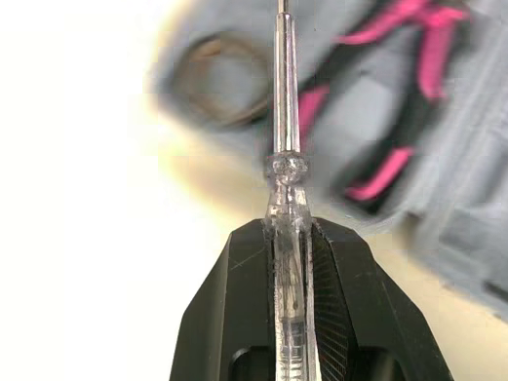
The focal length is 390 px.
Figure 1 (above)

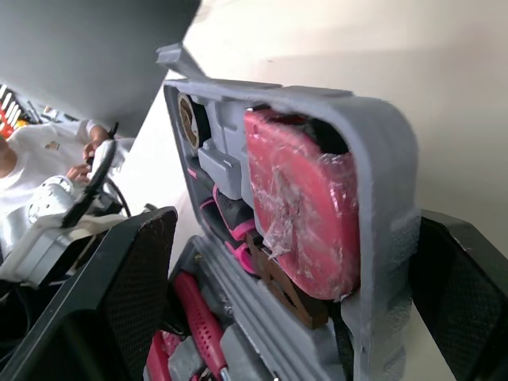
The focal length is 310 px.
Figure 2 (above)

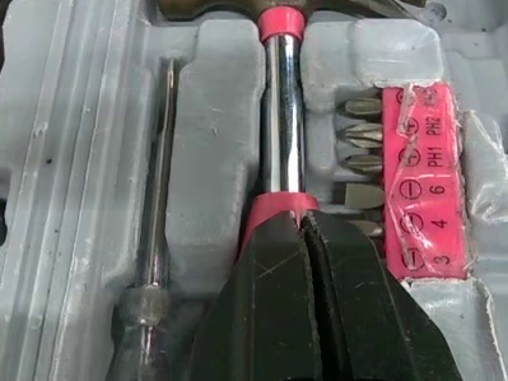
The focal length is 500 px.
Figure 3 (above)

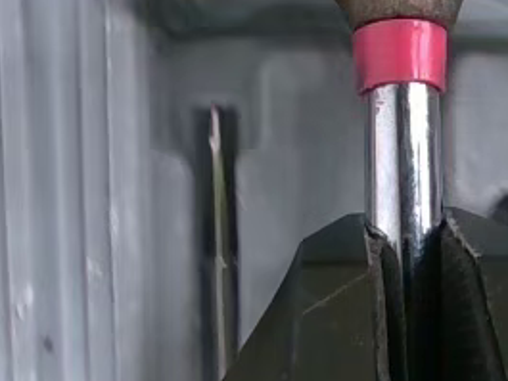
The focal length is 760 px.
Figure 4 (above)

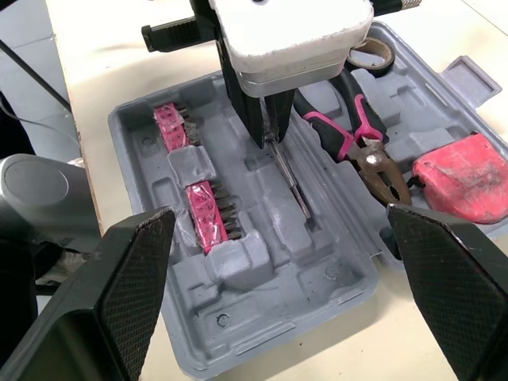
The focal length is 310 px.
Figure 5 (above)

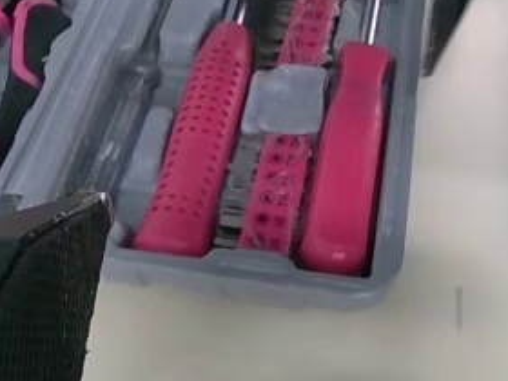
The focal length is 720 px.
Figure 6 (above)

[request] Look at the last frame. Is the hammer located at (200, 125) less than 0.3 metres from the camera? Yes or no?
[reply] Yes.
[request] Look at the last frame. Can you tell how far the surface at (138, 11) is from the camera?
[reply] Depth: 0.271 metres.
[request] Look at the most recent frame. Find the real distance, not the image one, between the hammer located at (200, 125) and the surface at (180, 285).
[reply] I get 0.055 metres.
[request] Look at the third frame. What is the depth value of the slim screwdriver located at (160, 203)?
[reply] I'd say 0.110 metres.
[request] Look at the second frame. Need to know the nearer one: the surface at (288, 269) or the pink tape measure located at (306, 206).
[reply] I'd say the pink tape measure located at (306, 206).
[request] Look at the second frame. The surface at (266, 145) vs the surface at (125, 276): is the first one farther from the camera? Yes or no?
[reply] Yes.
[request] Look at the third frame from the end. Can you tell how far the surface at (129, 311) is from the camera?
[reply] Maybe 0.107 metres.
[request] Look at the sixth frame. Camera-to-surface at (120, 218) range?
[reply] It's about 0.232 metres away.
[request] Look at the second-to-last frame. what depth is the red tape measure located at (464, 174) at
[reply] Approximately 0.191 metres.
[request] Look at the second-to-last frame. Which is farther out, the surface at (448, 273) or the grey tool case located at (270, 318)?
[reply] The grey tool case located at (270, 318), I'd say.
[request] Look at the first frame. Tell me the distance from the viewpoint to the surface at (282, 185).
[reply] About 0.099 metres from the camera.
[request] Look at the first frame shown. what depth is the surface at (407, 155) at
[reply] Approximately 0.159 metres.
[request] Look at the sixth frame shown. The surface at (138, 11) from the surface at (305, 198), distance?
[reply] About 0.102 metres, straight-line.
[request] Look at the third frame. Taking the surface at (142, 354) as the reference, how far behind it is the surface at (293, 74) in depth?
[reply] I'd say 0.021 metres.
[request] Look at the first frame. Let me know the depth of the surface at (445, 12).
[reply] 0.167 metres, roughly.
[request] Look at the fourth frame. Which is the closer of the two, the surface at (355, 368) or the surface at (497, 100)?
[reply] The surface at (355, 368) is nearer.
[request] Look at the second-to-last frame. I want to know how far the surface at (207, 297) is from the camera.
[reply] Depth: 0.179 metres.
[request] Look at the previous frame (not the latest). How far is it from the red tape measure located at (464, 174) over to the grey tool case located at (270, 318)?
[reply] My estimate is 0.148 metres.
